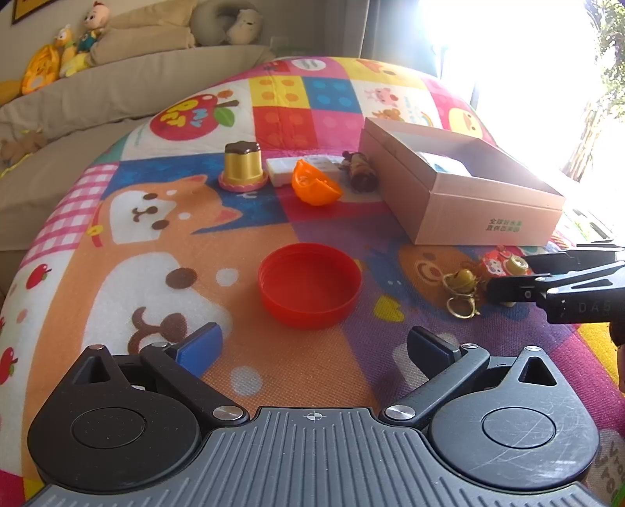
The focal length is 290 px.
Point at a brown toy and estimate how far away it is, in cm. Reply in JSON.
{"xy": [361, 173], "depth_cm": 29.9}
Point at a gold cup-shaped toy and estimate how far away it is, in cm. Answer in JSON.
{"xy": [242, 165], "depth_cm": 27.8}
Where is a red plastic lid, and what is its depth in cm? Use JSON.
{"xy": [310, 290], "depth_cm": 18.2}
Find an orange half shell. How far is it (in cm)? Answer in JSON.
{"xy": [314, 187], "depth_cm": 25.2}
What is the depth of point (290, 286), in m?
0.182
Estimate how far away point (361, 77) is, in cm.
50.9
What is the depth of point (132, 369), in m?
0.078
